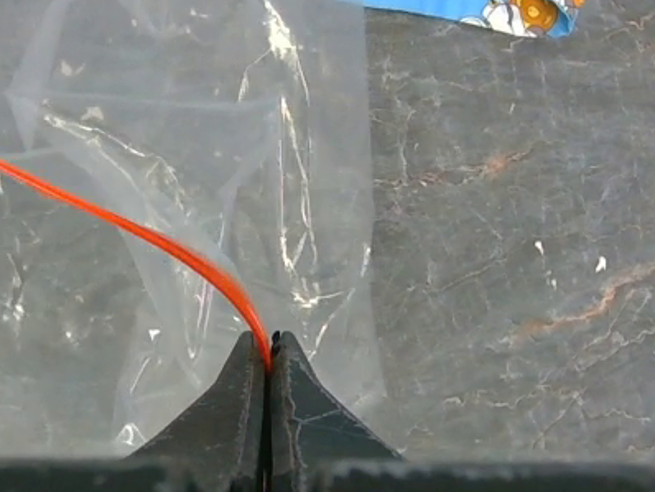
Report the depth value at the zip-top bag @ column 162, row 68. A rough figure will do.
0.32 metres
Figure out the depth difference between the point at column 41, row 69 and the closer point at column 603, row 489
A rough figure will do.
0.27 metres
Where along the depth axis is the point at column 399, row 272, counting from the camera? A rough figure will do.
0.36 metres
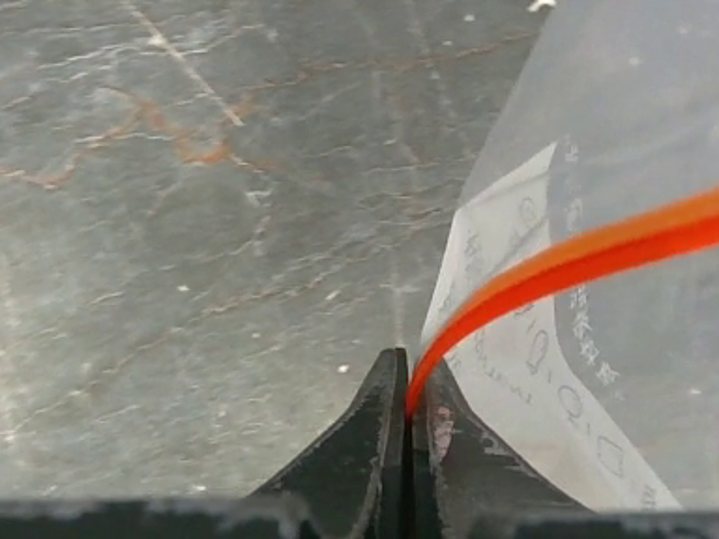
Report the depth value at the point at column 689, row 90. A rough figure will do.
0.30 metres
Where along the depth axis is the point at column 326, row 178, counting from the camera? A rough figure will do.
0.25 metres
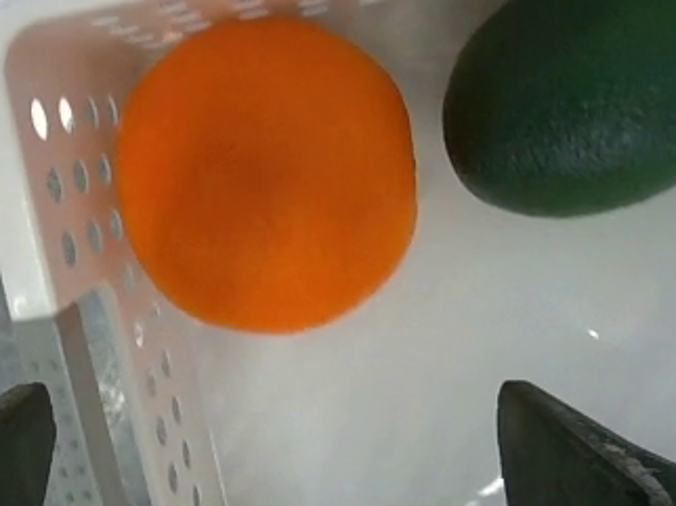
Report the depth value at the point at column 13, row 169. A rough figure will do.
0.16 metres
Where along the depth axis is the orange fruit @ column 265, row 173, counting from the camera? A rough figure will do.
0.19 metres
